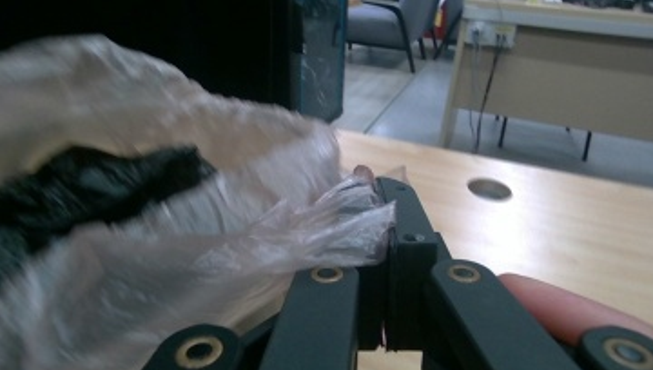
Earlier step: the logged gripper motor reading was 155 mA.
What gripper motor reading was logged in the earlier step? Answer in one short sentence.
The logged gripper motor reading was 155 mA.
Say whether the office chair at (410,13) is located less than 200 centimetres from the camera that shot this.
no
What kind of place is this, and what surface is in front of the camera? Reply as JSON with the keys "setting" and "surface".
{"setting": "office-like room", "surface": "light wooden desk"}
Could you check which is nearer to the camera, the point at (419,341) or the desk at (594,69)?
the point at (419,341)
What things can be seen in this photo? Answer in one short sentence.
A clear plastic bag with something black inside, a black gripper, part of a finger, wooden desks, chairs and a wall or panel with sockets and cables are in view.
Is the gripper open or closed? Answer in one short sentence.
The gripper is closed, pinching the edge of some thin plastic.
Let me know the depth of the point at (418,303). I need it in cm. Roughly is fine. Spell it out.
eight centimetres
